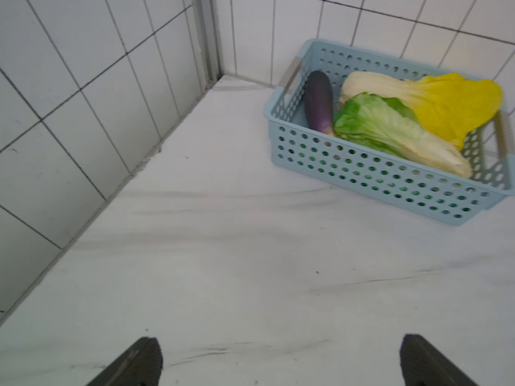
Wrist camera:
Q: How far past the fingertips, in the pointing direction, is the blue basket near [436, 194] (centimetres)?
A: about 21.0 centimetres
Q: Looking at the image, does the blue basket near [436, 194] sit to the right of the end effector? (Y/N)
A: Y
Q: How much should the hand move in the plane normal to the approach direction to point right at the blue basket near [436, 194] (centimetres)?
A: right 20.3 centimetres, down 4.4 centimetres
